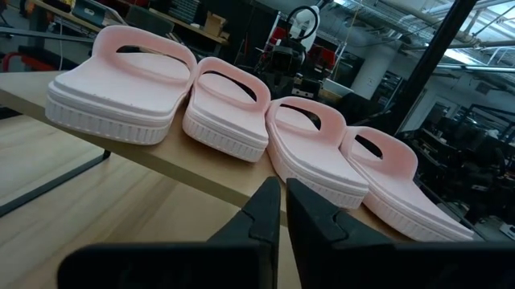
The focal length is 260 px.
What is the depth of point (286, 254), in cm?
36.5
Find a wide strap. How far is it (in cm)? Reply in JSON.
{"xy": [397, 163], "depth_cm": 33.8}
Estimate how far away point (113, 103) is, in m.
0.165
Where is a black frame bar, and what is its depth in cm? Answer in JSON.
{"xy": [45, 188], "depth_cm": 28.6}
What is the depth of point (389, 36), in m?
4.475
